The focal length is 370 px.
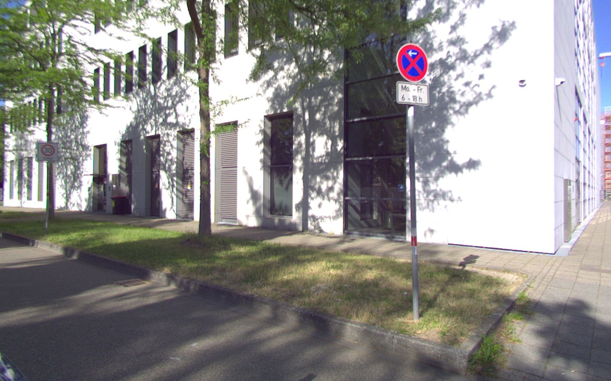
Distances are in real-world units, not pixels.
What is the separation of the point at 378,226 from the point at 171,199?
10.0m

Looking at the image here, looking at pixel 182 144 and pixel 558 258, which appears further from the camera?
pixel 182 144

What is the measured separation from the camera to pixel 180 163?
17987 millimetres

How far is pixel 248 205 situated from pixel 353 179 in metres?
4.61

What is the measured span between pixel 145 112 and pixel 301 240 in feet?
45.1

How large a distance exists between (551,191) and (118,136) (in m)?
21.6

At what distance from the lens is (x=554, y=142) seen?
8.29m

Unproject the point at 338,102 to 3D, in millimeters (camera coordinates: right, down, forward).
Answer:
(1047, -2761, 11882)

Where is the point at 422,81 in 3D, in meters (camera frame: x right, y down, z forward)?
(1.27, -1.15, 4.03)

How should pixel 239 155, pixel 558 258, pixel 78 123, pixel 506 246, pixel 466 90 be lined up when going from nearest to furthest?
pixel 558 258
pixel 506 246
pixel 466 90
pixel 239 155
pixel 78 123

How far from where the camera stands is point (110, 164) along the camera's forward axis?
22.3 metres

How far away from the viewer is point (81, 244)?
31.2ft

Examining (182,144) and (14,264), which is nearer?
(14,264)

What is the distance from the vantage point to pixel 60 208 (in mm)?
27514

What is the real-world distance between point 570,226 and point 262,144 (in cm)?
995

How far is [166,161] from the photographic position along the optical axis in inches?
723

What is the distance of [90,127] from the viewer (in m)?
24.3

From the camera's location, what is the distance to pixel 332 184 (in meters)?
12.1

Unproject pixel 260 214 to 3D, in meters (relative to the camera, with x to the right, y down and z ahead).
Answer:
(-1.70, 0.88, 14.14)

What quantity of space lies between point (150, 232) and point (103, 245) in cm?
326

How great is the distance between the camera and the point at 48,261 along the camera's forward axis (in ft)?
27.2

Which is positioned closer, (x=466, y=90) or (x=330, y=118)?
(x=466, y=90)

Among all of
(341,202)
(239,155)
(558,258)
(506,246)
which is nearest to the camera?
(558,258)
